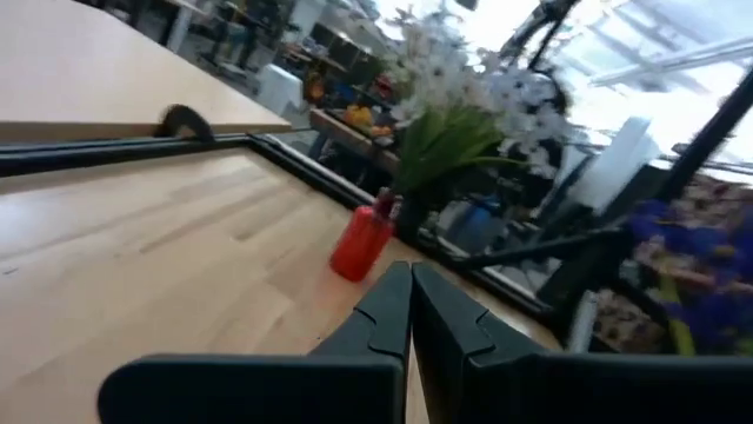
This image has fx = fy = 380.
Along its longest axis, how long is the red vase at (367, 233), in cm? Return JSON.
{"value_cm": 12.6}
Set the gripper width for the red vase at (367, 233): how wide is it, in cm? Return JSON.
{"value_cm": 5.4}
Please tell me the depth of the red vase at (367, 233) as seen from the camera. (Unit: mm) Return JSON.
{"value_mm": 502}
